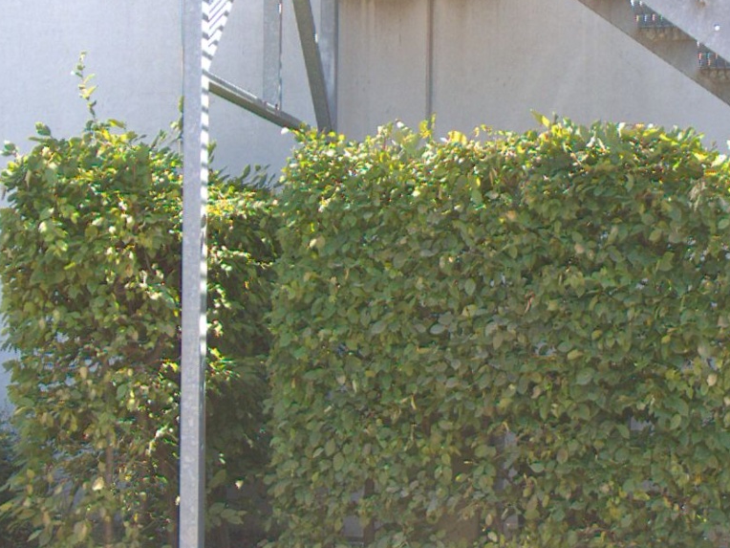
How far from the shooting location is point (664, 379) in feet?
18.2

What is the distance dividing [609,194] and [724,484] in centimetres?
107

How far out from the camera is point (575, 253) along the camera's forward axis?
18.3ft

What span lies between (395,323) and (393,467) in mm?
512

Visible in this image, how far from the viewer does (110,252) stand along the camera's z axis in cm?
604

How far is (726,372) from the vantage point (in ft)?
17.9

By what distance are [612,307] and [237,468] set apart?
2.20 m

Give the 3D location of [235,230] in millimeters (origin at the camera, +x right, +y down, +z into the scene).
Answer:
(-546, -174, 6545)

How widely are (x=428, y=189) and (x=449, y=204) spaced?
93 millimetres

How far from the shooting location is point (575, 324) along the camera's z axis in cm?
557

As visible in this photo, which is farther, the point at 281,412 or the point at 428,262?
the point at 281,412

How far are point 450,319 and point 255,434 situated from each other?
1.79 meters

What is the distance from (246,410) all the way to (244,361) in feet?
1.90

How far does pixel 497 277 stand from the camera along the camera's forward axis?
5736 millimetres

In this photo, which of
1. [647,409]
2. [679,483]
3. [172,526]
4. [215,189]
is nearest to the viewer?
[679,483]

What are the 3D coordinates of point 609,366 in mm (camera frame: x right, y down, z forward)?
(887, 321, 5583)

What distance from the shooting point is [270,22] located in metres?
8.35

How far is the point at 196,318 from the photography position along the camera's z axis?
20.0 ft

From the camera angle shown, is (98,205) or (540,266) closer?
(540,266)

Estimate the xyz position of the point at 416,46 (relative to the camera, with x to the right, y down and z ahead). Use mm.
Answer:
(272, -1145, 8175)

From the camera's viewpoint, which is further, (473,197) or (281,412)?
(281,412)

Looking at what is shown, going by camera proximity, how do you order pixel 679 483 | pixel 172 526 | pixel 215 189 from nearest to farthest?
pixel 679 483
pixel 215 189
pixel 172 526

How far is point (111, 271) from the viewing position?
6085 mm
